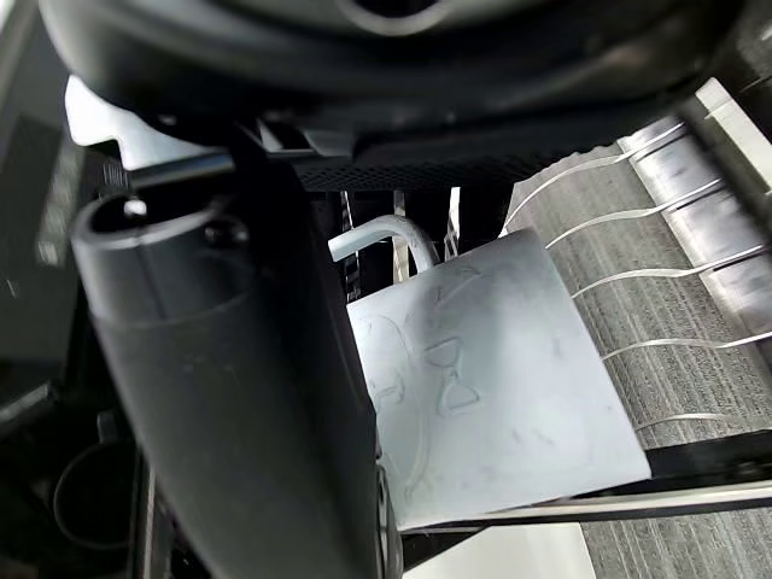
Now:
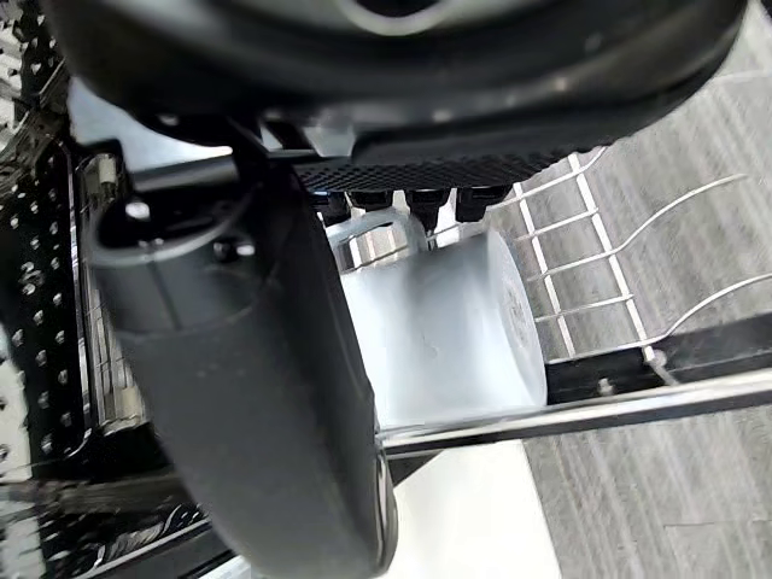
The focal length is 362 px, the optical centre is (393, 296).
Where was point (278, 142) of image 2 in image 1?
on the gripper
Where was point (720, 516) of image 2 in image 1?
out of view
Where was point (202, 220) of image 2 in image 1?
on the gripper
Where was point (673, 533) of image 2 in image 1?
out of view
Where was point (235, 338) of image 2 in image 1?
on the gripper
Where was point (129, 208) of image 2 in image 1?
on the gripper
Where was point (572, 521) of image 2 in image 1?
out of view
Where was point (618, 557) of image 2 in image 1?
out of view
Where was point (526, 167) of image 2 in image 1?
on the gripper
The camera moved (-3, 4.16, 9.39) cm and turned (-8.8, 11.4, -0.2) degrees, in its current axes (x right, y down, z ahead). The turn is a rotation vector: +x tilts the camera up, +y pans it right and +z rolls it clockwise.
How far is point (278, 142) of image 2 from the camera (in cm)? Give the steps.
In image 1: it moves with the camera, so can't triangulate
Depth ≈ 5.5 cm
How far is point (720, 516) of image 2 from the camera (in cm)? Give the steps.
In image 1: out of view, so can't triangulate
Depth ≈ 43.5 cm
